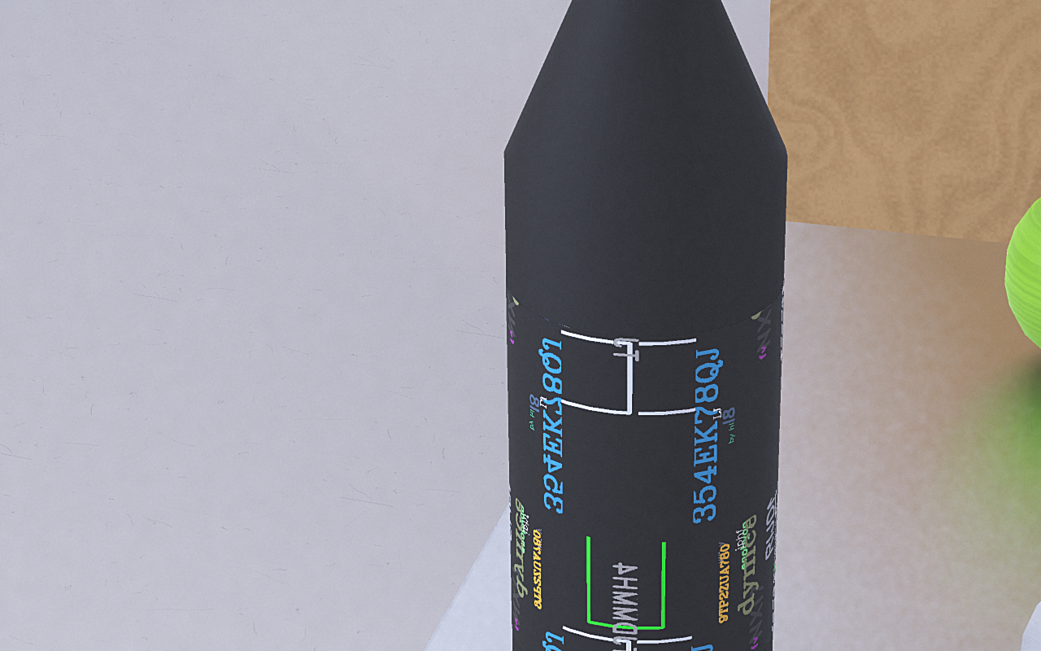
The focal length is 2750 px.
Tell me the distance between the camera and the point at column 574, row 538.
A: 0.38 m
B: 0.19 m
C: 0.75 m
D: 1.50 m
C: 0.75 m
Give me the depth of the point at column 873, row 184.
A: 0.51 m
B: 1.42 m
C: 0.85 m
B: 1.42 m
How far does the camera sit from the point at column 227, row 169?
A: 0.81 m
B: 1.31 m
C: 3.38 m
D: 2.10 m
C: 3.38 m
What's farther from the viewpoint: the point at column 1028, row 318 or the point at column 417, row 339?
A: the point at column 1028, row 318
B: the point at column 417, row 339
B: the point at column 417, row 339
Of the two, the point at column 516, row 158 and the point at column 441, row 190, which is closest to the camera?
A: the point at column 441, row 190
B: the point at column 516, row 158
B: the point at column 516, row 158
